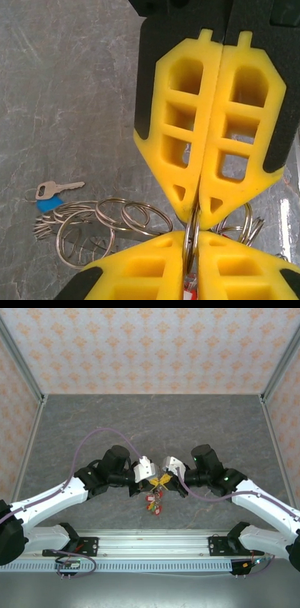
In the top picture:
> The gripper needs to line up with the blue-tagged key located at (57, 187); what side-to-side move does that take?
left 15.7 centimeters
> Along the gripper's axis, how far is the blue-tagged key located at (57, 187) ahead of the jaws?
16.8 centimeters
